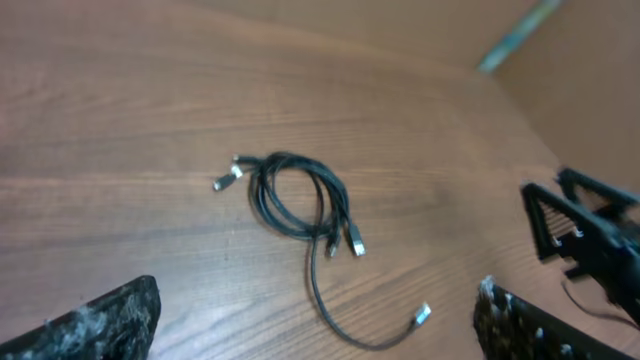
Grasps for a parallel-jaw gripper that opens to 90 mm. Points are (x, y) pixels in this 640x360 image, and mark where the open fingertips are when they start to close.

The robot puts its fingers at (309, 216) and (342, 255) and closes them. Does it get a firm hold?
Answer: Yes

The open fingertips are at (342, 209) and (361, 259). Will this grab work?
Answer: No

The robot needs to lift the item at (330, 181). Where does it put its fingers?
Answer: [[313, 215], [367, 256]]

